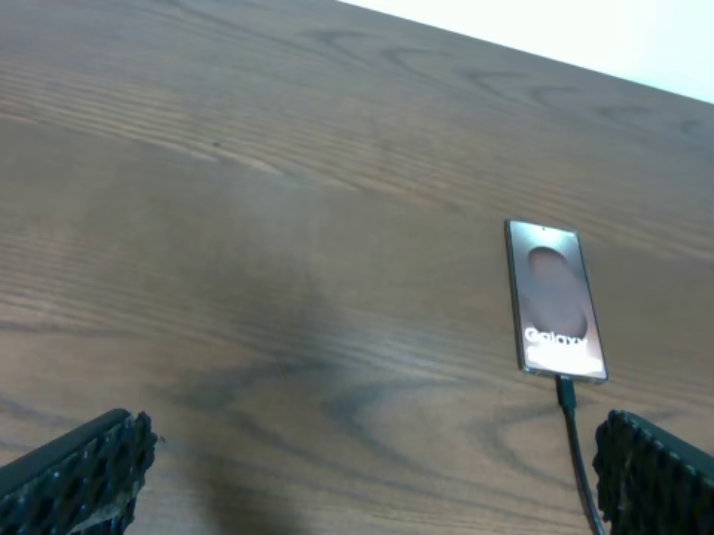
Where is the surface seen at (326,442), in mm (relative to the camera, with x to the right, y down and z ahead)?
(-20, 119, 329)

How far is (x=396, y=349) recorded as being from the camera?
37.8 centimetres

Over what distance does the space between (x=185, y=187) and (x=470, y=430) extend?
12.12 inches

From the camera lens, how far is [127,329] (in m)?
0.344

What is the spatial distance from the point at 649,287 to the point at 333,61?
430mm

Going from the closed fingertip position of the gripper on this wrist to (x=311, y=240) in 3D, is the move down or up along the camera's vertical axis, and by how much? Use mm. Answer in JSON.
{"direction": "up", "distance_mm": 58}

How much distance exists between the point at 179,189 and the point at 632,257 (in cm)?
45.3

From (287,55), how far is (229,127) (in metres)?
0.145

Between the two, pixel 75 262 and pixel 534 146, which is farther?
pixel 534 146

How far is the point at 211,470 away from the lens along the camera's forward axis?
1.001 ft

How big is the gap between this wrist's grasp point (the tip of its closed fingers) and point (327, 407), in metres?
0.256

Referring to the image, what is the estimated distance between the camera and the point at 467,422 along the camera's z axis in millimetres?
357

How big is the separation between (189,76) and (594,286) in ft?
1.512

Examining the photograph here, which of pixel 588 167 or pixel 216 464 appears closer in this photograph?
pixel 216 464

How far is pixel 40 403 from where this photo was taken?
30.6 cm

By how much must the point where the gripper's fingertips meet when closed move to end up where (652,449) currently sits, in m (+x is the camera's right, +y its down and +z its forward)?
(0.048, -0.003, -0.015)

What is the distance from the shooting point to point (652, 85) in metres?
0.717

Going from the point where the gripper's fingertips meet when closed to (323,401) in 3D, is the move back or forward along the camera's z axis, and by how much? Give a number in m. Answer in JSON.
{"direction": "forward", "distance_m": 0.248}

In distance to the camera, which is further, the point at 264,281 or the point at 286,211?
the point at 286,211

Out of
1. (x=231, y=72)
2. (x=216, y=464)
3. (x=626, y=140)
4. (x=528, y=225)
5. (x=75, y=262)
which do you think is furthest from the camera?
(x=626, y=140)

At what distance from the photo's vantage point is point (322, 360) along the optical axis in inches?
14.19

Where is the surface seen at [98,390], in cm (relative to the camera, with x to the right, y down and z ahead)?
(-16.7, 8.0, 31.8)

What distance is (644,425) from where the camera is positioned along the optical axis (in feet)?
0.277

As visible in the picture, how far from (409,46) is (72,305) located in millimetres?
504

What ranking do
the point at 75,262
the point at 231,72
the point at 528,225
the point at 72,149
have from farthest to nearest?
the point at 231,72, the point at 528,225, the point at 72,149, the point at 75,262

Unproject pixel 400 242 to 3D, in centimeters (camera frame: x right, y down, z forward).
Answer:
(4.0, -2.2, 44.0)

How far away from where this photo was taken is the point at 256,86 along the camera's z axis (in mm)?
520
